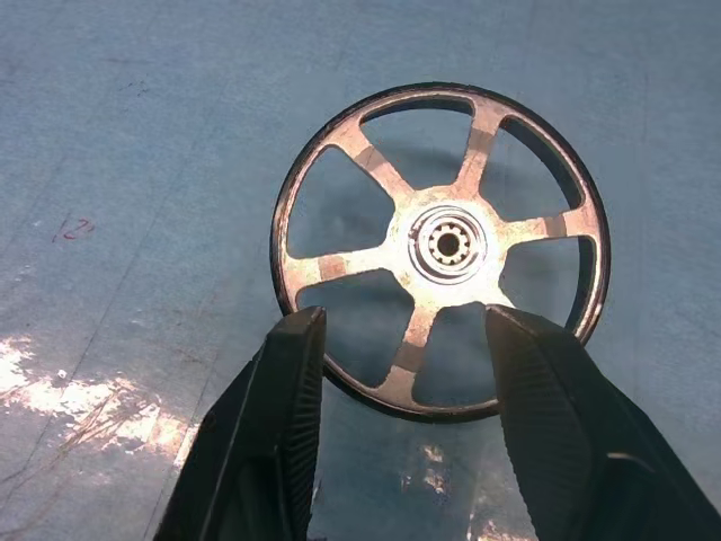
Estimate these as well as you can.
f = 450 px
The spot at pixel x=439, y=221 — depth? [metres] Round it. 0.11 m
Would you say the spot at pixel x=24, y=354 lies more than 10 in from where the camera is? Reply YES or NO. NO
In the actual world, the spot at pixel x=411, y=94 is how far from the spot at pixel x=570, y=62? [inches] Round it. 4 in
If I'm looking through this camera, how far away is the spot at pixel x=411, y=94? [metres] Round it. 0.11 m
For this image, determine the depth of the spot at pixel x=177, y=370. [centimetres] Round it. 13 cm
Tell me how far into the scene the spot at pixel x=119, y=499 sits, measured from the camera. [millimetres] 117 mm
